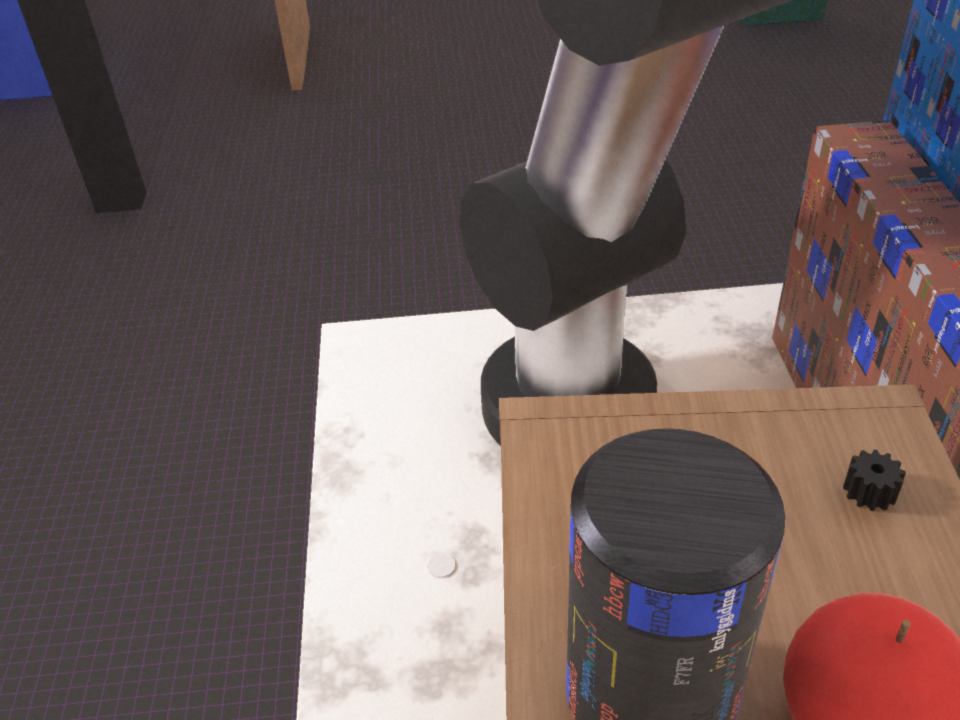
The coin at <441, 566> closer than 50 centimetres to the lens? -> Nope
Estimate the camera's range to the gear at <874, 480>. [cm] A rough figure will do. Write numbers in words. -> Forty-four centimetres
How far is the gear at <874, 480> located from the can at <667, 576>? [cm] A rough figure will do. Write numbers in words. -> Twenty centimetres
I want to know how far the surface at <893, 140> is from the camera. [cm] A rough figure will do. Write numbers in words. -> Sixty-seven centimetres
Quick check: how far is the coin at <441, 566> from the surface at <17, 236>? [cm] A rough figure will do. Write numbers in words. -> Two hundred forty-one centimetres
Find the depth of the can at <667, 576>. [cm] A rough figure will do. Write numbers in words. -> Twenty-eight centimetres
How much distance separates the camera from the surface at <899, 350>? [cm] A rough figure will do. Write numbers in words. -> Fifty-nine centimetres
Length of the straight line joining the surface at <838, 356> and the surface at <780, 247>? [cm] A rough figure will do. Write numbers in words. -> One hundred eighty-six centimetres
